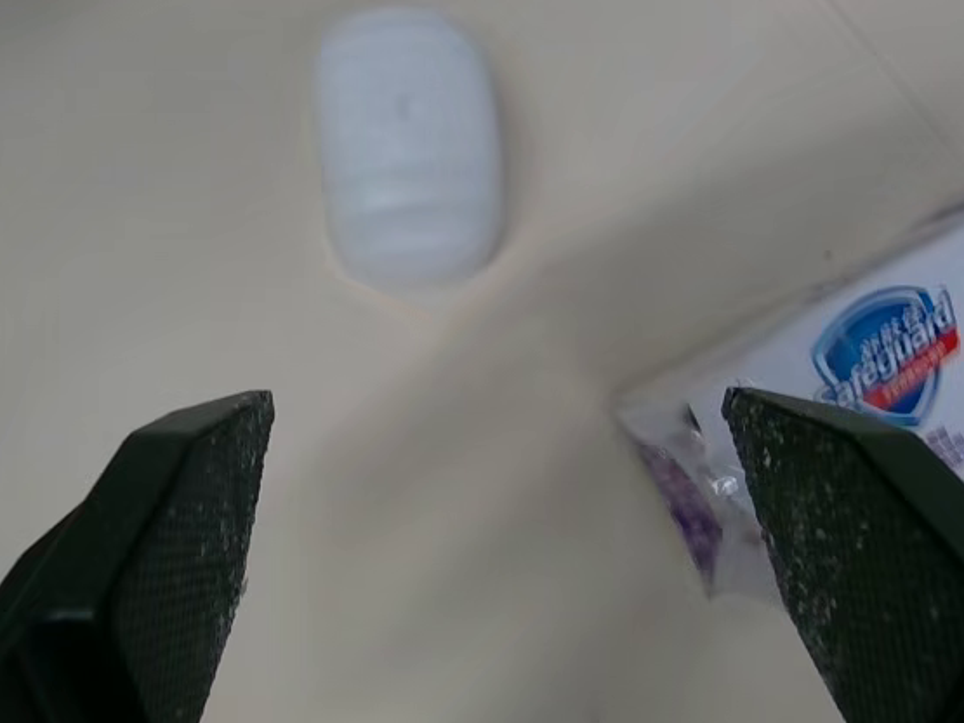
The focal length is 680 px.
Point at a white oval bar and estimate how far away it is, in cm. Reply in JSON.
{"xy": [409, 145], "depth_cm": 17.1}
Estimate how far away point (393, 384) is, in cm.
18.5
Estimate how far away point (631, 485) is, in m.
0.187
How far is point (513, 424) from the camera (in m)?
0.188
